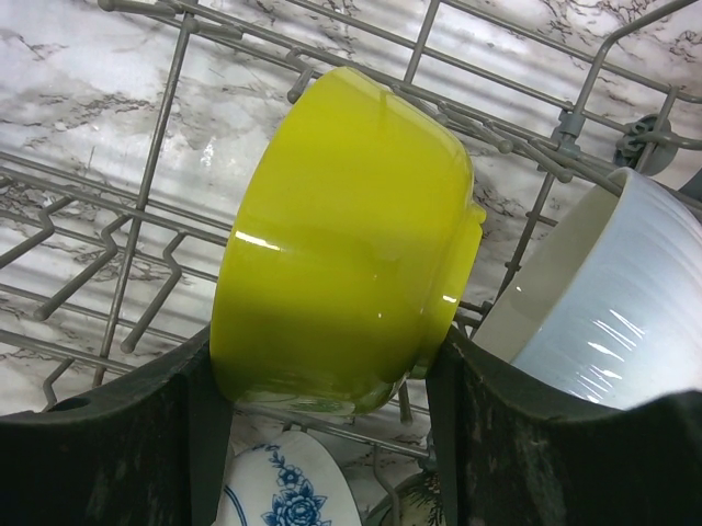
| sensor-to-point [650, 141] distance (metres) | 0.226 |
| depth at point [626, 226] (metres) | 0.111 |
| point [212, 91] z-depth (metres) | 0.245 |
| point [94, 57] depth estimate (metres) | 0.238 |
| closer to viewer point [423, 443] vs point [351, 511] | point [351, 511] |
